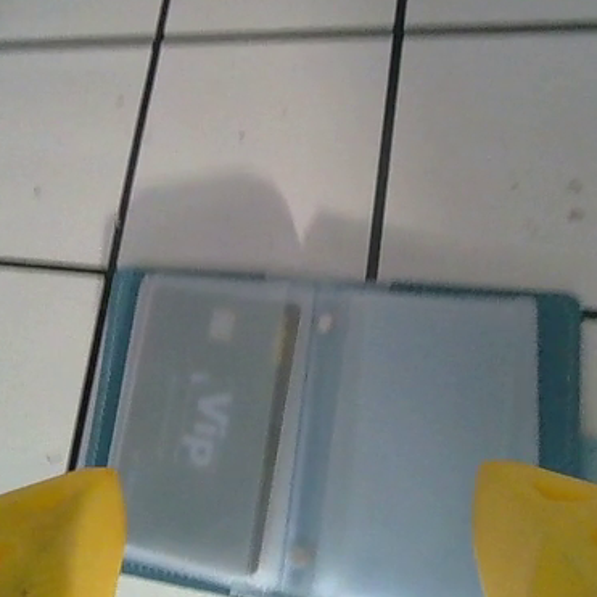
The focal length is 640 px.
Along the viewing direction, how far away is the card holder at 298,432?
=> About 20.1 cm.
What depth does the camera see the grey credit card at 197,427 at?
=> About 21.0 cm.
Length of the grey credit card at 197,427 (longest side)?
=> About 8.7 cm.
